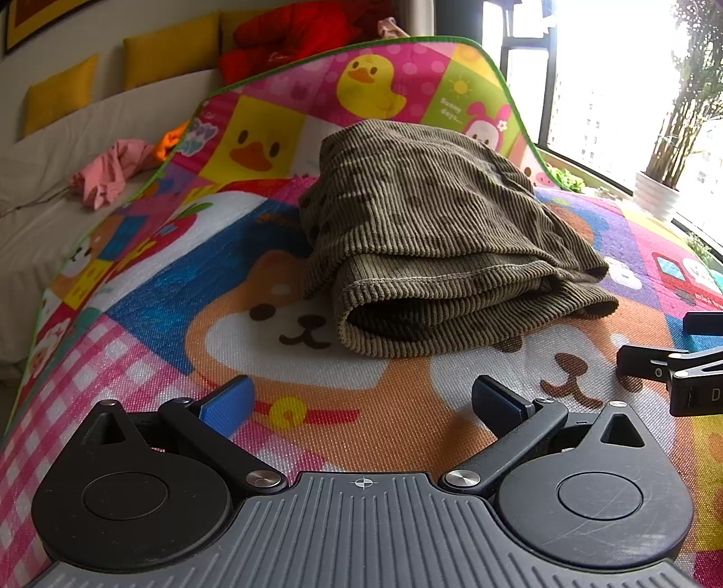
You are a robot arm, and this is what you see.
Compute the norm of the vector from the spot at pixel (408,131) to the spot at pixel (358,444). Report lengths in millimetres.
The distance is about 261 millimetres.
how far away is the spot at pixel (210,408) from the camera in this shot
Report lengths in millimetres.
It's 99 millimetres away.
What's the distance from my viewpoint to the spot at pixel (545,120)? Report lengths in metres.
That's 2.234 metres.
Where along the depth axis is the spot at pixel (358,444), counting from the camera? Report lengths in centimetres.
I'd estimate 13.3 centimetres.
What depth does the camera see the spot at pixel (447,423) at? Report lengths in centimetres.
Depth: 14.0 centimetres.
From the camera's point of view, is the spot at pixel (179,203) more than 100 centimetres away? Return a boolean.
false
